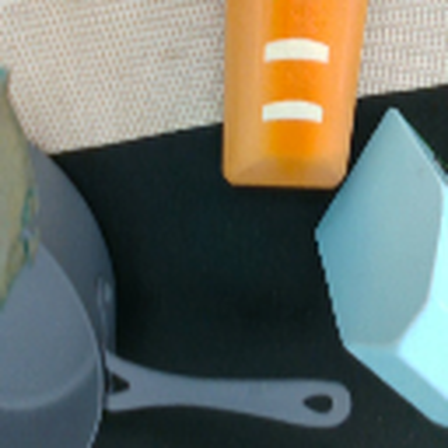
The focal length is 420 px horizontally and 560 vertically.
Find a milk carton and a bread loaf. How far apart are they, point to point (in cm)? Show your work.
Milk carton: pixel (393, 264), depth ≈ 14.1 cm
Bread loaf: pixel (295, 89), depth ≈ 14.5 cm
Offset across the image ≈ 5.4 cm
Depth offset = 14.5 − 14.1 = 0.4 cm
Straight-line distance = √(offset across the image² + depth offset²) = √(5.4² + 0.4²) = 5.4 cm
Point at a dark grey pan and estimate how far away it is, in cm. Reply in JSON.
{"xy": [43, 341], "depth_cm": 19.7}
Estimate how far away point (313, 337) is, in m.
0.206
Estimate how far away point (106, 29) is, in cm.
15.7
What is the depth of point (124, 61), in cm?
16.1
